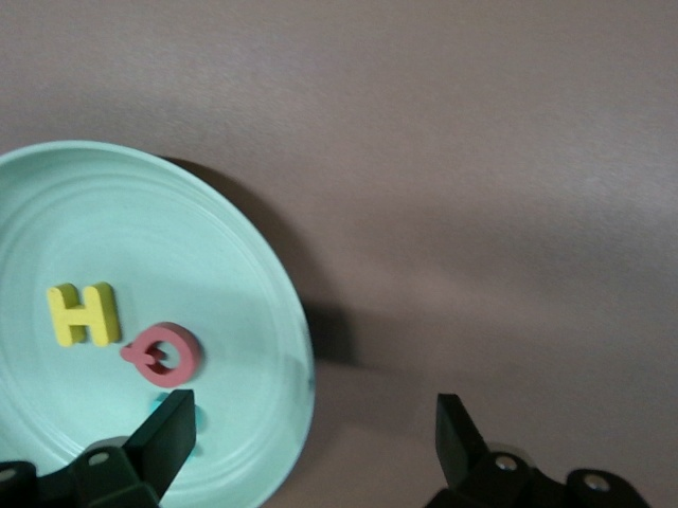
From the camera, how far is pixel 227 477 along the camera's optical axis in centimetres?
21.3

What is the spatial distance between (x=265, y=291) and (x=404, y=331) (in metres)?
0.069

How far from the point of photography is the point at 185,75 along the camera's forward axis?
0.185 meters

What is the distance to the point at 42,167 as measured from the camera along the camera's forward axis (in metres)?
0.184

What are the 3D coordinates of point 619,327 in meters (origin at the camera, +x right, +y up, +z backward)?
(0.127, -0.032, -0.187)

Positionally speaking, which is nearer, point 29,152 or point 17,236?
point 29,152

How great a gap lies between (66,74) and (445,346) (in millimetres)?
222

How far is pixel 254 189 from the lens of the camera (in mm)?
192

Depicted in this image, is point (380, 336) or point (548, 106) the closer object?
point (548, 106)

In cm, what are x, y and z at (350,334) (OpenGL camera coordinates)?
(0.4, -3.8, -20.2)

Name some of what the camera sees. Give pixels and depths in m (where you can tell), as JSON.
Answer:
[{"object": "teal letter", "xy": [201, 419]}, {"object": "mint green plate", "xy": [138, 233], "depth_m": 0.199}]

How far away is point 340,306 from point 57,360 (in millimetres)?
159

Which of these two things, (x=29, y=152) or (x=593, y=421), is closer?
(x=29, y=152)

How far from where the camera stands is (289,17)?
175 mm

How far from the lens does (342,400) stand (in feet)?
0.691

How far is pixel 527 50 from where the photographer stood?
167 mm

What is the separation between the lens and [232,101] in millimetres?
185

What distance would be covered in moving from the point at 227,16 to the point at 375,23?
0.213ft
